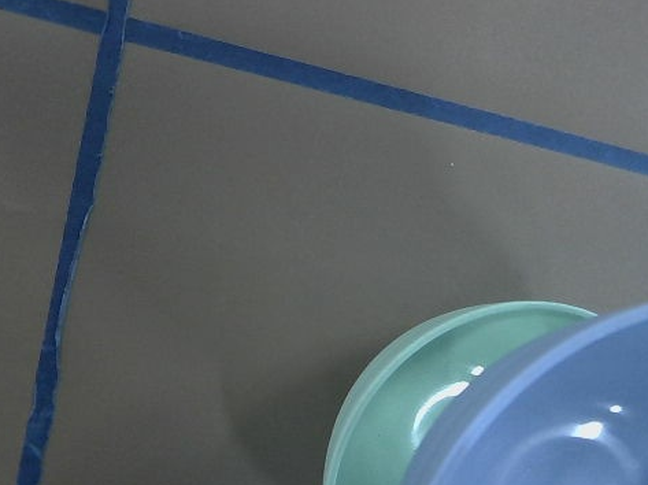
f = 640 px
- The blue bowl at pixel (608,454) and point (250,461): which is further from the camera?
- point (250,461)
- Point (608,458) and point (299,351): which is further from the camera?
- point (299,351)
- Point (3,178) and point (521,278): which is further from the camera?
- point (521,278)
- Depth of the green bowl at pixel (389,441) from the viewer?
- approximately 27.0 centimetres
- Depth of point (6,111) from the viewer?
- approximately 25.7 centimetres
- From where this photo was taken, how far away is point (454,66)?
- approximately 28.9 centimetres
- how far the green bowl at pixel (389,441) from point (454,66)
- approximately 16.8 centimetres
